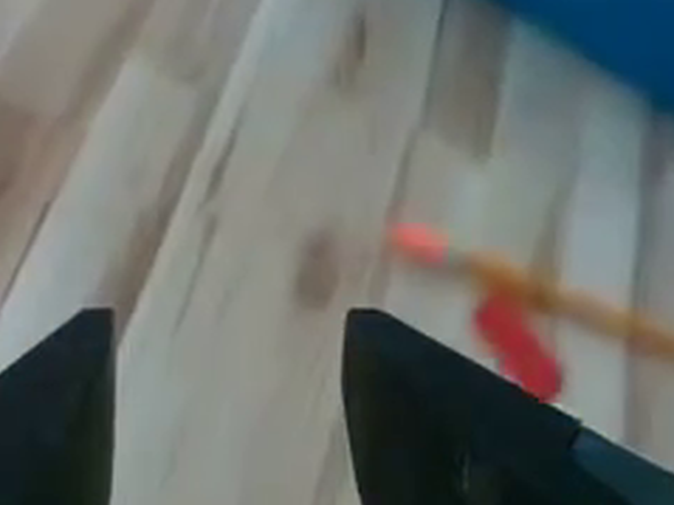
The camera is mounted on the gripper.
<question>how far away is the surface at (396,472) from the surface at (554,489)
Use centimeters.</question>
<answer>2.5</answer>
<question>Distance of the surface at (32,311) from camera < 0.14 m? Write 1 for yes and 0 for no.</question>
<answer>0</answer>
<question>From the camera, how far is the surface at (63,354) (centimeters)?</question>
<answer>8.8</answer>
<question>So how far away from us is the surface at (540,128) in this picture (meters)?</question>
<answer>0.493</answer>
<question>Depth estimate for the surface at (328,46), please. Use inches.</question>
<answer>17.3</answer>
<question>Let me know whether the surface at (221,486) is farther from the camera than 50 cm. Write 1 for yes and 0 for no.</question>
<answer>0</answer>
